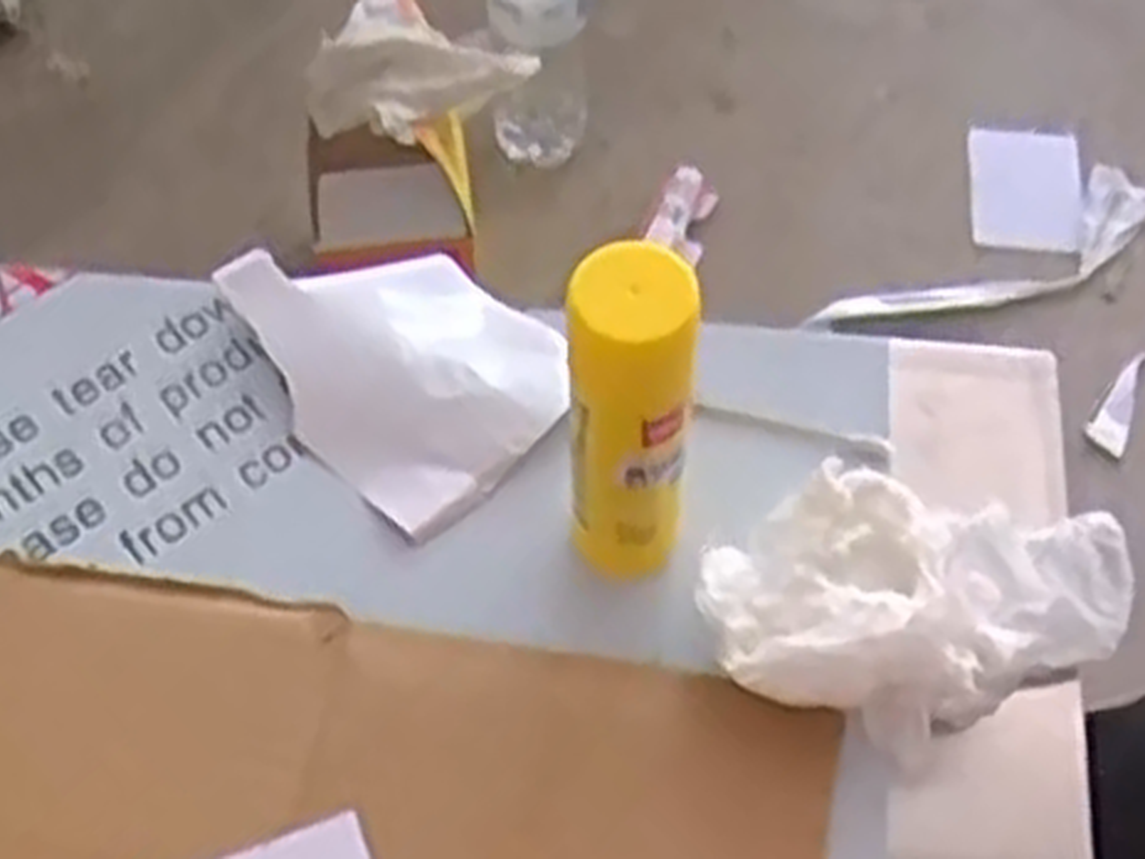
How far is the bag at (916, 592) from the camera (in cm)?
41.6
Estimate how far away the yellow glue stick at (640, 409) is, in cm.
39.7
